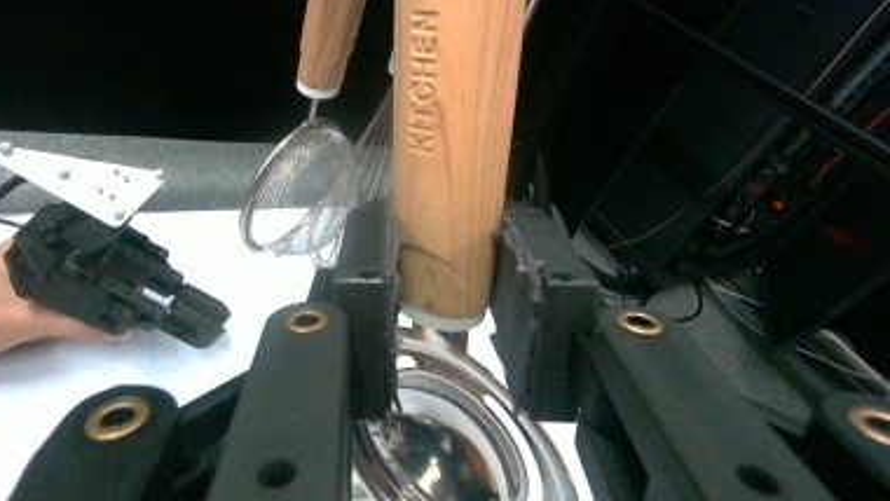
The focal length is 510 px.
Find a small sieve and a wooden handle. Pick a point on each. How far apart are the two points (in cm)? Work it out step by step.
Small sieve: at (296, 190), depth ≈ 21.1 cm
Wooden handle: at (457, 115), depth ≈ 8.8 cm
Gap in the image plane ≈ 5.1 cm
Depth gap = 21.1 - 8.8 = 12.3 cm
Total distance = √(gap in the image plane² + depth gap²) = √(5.1² + 12.3²) = 13.3 cm
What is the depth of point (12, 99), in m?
1.19
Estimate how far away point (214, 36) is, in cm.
124.3
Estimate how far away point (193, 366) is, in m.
0.39
